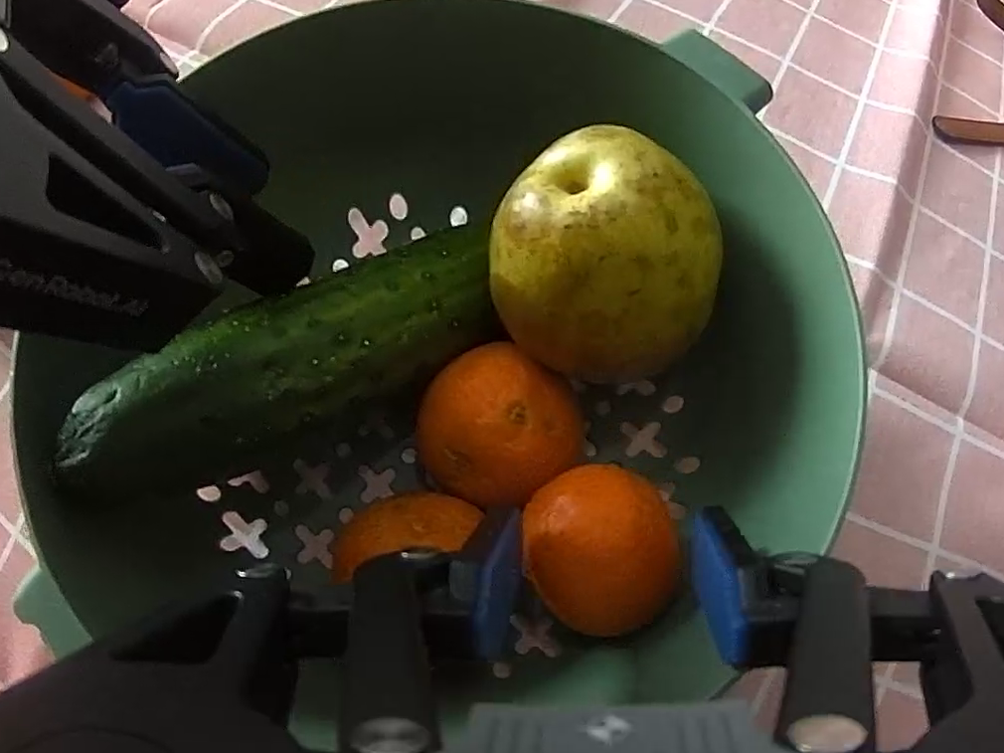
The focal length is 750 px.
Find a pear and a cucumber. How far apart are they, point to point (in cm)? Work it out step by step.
Pear: at (607, 254), depth ≈ 16.6 cm
Cucumber: at (284, 353), depth ≈ 16.1 cm
Gap in the image plane ≈ 7.8 cm
Depth gap = 16.6 - 16.1 = 0.5 cm
Straight-line distance = √(gap in the image plane² + depth gap²) = √(7.8² + 0.5²) = 7.8 cm
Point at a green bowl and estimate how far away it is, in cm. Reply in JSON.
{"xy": [443, 75], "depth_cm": 20.5}
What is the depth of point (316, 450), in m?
0.208
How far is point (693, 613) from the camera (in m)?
0.164
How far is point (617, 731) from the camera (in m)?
0.055
